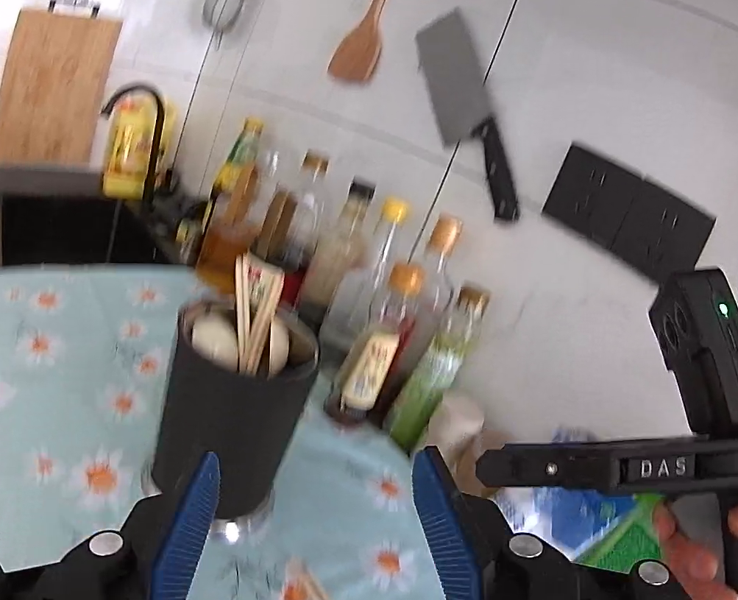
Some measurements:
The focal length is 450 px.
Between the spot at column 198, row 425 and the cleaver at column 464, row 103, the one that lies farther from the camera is the cleaver at column 464, row 103.
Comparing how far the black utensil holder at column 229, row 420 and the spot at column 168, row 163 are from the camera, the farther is the spot at column 168, row 163.
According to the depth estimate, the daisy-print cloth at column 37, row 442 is 0.305 meters from the camera.
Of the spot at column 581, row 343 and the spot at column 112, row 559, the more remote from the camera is the spot at column 581, row 343.
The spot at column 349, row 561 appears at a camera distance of 0.344 meters.
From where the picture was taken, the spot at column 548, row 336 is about 0.460 meters away.
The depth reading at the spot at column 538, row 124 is 0.458 meters.
